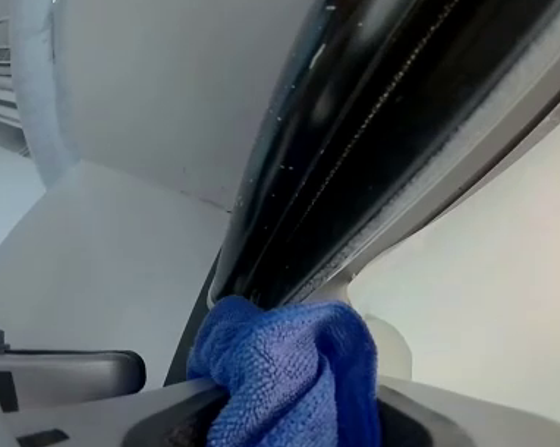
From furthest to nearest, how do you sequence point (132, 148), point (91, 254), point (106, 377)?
point (132, 148) → point (91, 254) → point (106, 377)

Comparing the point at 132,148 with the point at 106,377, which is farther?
the point at 132,148

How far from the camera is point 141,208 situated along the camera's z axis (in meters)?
0.249

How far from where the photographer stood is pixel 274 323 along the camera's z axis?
0.069 meters

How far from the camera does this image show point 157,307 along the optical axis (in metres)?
0.187

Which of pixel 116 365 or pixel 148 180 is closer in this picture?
pixel 116 365

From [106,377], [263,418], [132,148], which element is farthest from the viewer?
[132,148]

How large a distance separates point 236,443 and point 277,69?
22.8 cm

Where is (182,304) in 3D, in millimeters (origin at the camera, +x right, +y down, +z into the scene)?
(-96, 76, 198)

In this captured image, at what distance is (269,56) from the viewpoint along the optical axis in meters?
0.162

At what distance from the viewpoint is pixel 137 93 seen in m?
0.196

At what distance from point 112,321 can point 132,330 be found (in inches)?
0.84

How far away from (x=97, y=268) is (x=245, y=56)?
0.775ft

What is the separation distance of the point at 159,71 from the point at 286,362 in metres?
0.250

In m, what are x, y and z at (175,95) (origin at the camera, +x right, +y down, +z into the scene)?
(-0.101, -0.125, 0.196)

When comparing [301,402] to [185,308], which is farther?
[185,308]

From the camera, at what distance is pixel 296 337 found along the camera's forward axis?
0.220 ft

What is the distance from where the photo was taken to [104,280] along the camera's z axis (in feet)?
0.598

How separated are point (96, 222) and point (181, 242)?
0.104m

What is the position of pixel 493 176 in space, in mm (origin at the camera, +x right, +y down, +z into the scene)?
(100, -26, 80)

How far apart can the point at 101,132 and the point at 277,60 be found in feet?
0.742

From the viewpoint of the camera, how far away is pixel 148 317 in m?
0.178

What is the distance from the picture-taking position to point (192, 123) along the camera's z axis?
0.215 meters
